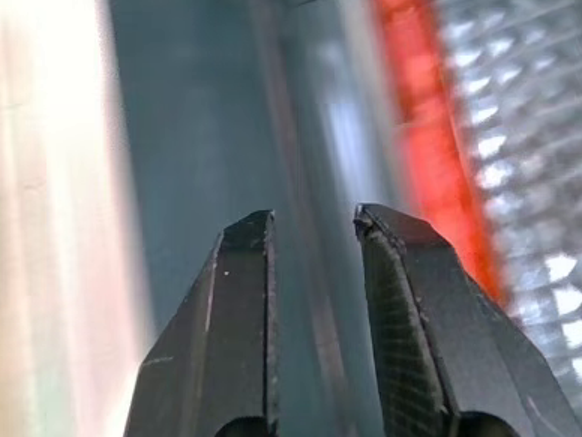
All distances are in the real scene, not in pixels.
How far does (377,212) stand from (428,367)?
31 mm

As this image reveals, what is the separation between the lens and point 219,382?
6.4 centimetres

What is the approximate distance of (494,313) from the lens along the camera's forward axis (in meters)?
0.07

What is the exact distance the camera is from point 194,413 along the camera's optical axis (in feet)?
0.20

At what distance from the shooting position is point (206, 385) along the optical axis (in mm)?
64

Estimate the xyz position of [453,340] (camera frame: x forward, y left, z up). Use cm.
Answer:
(6.6, -1.8, -1.3)

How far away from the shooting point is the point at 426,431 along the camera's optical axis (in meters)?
0.07

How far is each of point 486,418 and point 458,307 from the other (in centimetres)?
1.3

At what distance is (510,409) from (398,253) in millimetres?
23

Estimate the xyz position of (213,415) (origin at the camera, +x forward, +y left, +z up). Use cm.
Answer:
(6.2, 0.8, -2.0)

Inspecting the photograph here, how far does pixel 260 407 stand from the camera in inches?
2.42

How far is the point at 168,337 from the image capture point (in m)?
0.07

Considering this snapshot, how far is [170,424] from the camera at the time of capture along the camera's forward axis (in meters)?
0.06

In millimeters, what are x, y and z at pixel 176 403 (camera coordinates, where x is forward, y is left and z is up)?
(63, 12, -19)

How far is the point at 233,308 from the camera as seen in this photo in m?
0.07
